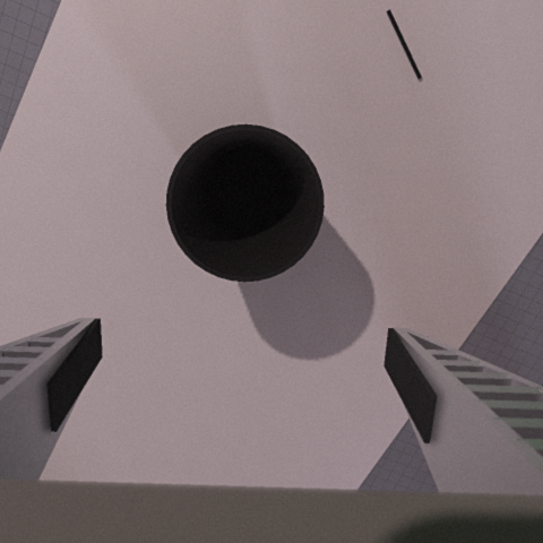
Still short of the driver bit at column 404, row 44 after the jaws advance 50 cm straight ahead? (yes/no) No
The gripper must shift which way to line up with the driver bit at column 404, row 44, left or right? I'd say right.
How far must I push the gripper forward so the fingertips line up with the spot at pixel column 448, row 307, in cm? 26.3 cm along the approach axis.
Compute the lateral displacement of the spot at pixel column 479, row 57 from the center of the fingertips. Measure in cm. About 15.9 cm right.
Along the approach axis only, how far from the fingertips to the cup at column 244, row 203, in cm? 25.9 cm ahead.
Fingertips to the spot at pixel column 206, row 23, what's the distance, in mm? It's 289 mm.
